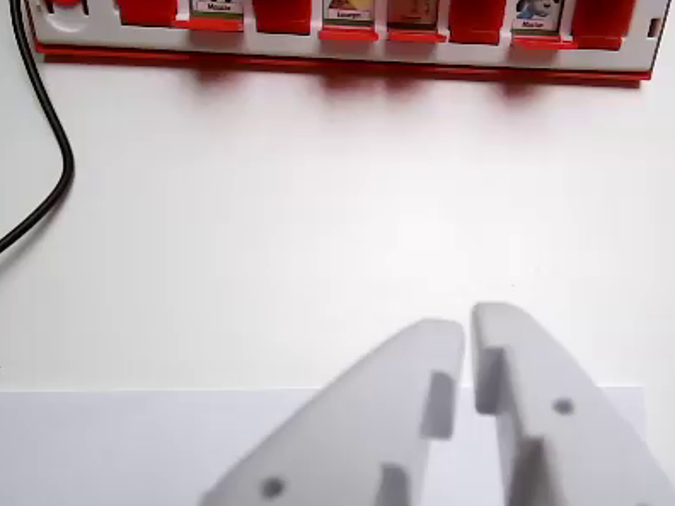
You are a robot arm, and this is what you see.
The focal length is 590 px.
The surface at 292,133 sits 11.7in from the camera.
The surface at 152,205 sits 11.3in from the camera.
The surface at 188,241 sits 11.0in from the camera.
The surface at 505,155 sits 11.5in from the camera.
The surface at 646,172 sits 11.2in from the camera.
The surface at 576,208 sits 11.0in from the camera.
